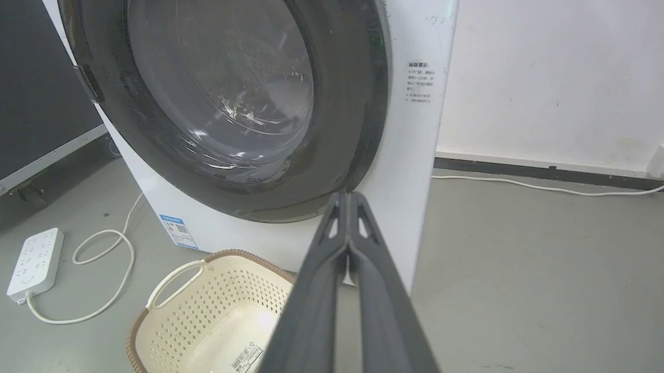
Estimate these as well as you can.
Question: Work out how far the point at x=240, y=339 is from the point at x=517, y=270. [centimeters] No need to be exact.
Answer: 63

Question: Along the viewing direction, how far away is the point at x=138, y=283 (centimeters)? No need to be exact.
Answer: 71

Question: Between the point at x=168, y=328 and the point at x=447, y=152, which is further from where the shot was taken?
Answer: point at x=447, y=152

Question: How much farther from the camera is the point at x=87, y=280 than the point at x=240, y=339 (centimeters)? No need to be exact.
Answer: 16

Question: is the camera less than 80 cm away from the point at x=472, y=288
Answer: Yep

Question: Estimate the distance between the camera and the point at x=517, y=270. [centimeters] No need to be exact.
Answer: 64

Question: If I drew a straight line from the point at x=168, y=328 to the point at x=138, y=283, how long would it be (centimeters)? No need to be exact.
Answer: 27

